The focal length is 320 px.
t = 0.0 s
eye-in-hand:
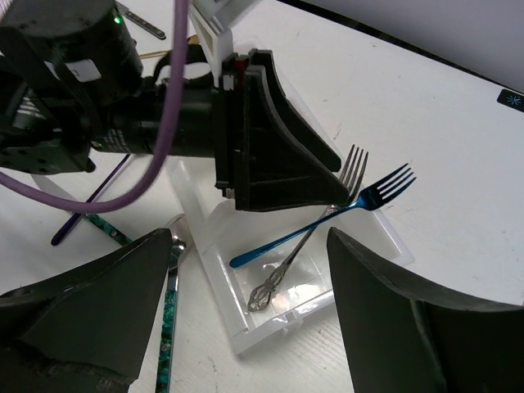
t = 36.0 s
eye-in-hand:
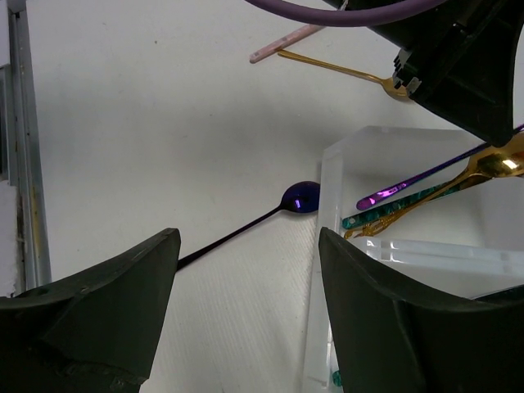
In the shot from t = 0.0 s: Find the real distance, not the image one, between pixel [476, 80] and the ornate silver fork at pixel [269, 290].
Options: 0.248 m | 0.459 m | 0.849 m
0.459 m
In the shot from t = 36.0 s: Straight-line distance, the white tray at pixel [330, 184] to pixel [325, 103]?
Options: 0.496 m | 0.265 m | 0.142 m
0.142 m
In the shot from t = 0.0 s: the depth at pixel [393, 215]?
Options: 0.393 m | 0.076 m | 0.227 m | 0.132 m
0.393 m
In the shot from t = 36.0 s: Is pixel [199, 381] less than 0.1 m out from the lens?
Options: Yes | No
No
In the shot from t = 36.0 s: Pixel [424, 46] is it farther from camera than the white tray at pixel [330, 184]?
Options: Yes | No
No
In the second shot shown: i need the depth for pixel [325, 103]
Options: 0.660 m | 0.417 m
0.417 m
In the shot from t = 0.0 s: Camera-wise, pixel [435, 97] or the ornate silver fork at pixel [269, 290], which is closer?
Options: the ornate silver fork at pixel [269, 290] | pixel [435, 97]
the ornate silver fork at pixel [269, 290]
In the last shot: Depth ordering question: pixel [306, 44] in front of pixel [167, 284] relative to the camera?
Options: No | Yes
No
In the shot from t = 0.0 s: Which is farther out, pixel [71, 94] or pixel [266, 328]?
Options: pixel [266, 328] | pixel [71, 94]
pixel [266, 328]
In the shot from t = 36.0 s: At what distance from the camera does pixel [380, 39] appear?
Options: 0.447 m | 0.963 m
0.447 m
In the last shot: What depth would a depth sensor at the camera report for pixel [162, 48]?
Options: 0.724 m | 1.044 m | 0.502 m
0.502 m
